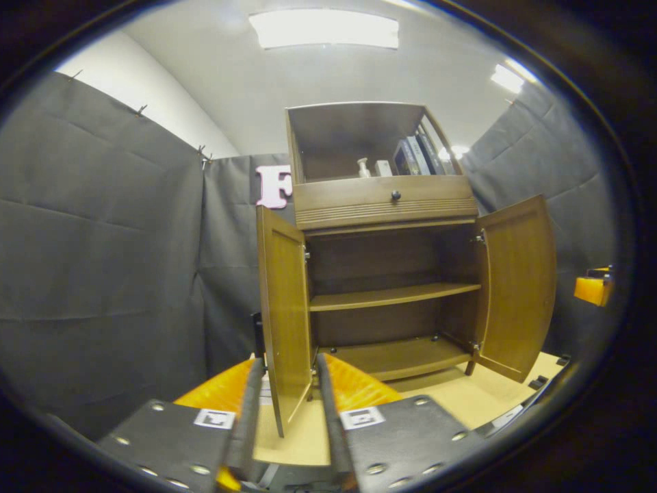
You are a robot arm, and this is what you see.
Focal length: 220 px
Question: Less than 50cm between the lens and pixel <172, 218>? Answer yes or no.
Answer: no

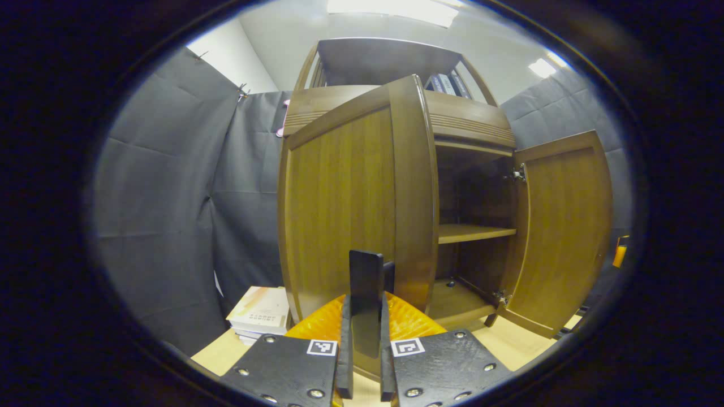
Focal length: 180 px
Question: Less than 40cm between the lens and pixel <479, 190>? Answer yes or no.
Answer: no

